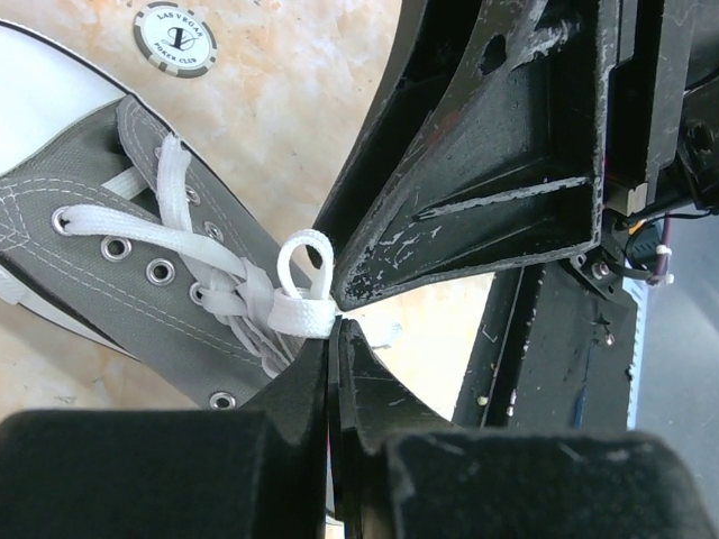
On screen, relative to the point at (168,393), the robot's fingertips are higher.
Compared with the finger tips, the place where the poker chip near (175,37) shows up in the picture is higher.
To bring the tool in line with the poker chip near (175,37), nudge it left.
